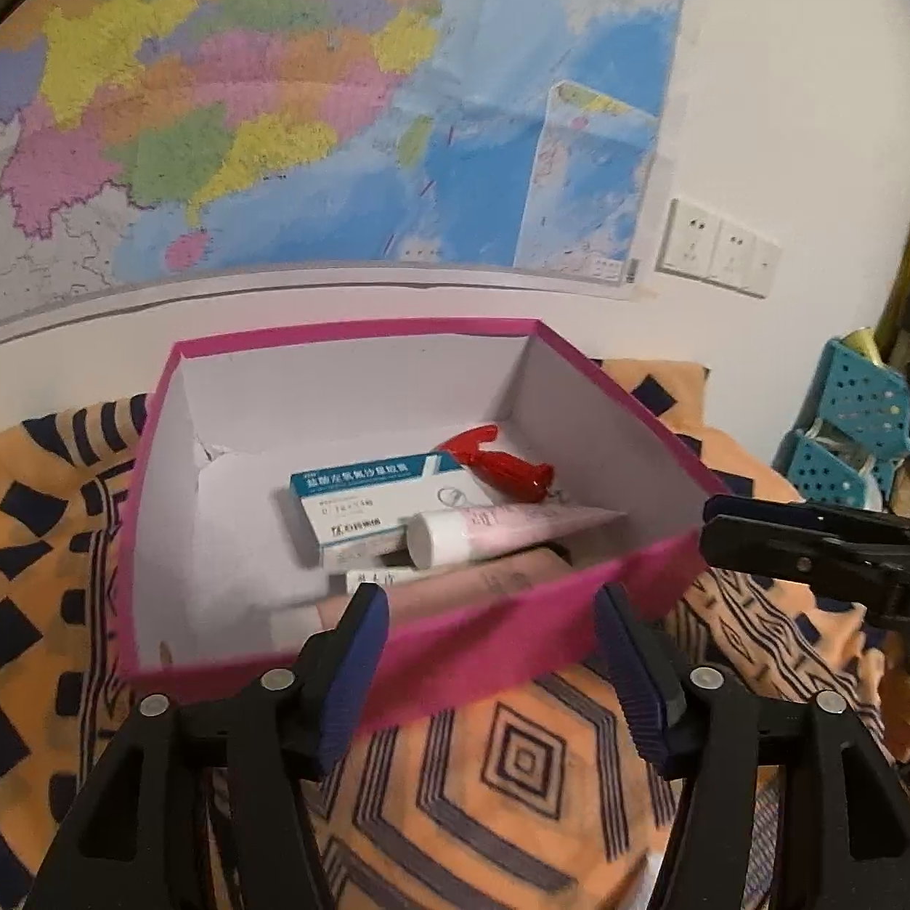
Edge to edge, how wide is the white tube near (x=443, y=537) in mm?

26

